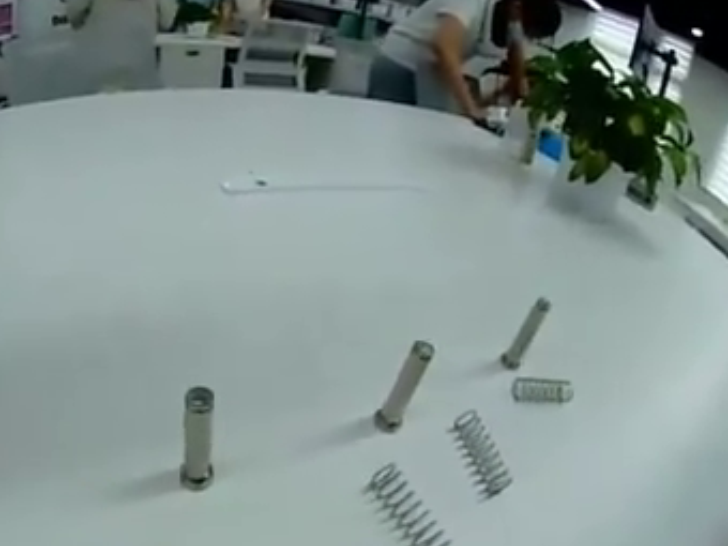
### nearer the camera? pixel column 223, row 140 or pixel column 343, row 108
Pixel column 223, row 140.

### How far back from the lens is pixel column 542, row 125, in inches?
~36.5 inches.

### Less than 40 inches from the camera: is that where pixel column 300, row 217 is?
Yes.

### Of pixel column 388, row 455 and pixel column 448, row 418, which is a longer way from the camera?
Pixel column 448, row 418.

